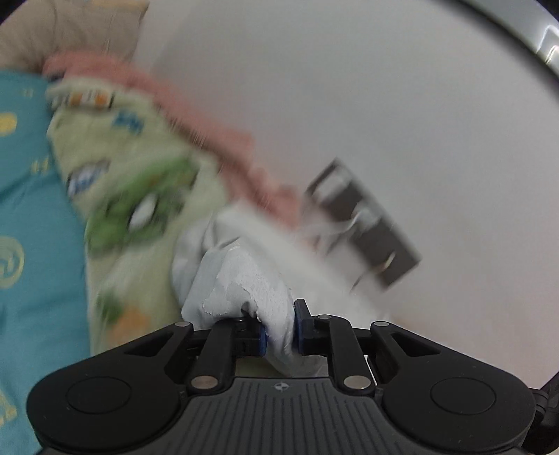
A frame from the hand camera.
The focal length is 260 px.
Input: I'm trying to figure out if point <335, 80> or the white wall at <442, 192> is closer to the camera. Which?
Output: white wall at <442, 192>
Input: How far do you reckon the white wall at <442, 192> is from point <378, 293>? I need it in inches. Just the number.
Output: 8.4
Input: Is it point <198, 405> or point <78, 331> that's farther from the camera?
Output: point <78, 331>
Input: Is point <157, 240> nearer to the camera than point <378, 293>, or the other way round?
Output: point <157, 240>
Input: Which has the larger distance to the camera, point <142, 149> or point <143, 328>?
Output: point <142, 149>
Input: For the log: distance between point <198, 405> and point <157, 240>? I need it in inches. Just the number.
Output: 8.8
